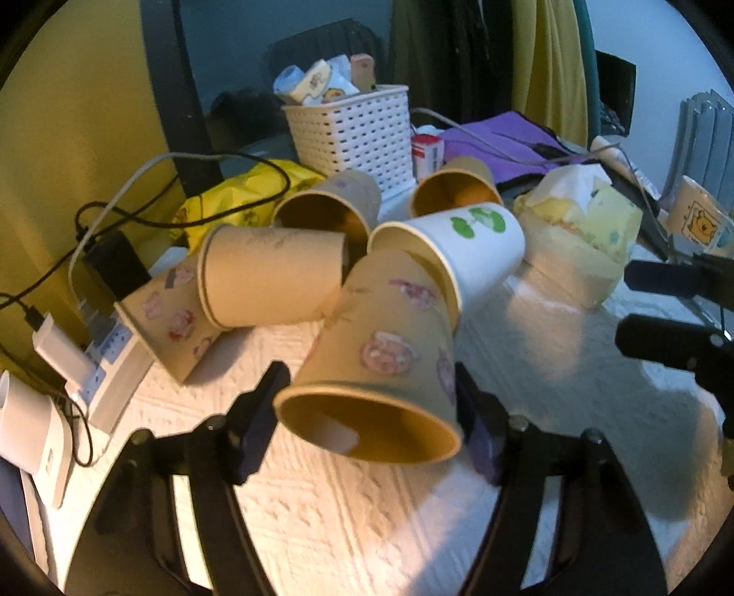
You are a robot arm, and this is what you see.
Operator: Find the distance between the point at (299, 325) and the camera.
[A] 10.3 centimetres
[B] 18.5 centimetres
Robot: B
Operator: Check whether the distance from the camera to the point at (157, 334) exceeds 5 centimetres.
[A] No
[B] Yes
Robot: B
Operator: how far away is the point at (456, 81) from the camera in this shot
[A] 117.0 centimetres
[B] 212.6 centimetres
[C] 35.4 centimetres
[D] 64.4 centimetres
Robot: D
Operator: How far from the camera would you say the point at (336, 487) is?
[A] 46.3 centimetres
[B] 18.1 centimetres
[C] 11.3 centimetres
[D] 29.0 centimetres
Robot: C
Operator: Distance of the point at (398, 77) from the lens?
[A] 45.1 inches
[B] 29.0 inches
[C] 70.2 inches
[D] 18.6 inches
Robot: B
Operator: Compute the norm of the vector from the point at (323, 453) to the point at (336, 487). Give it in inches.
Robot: 0.8 inches
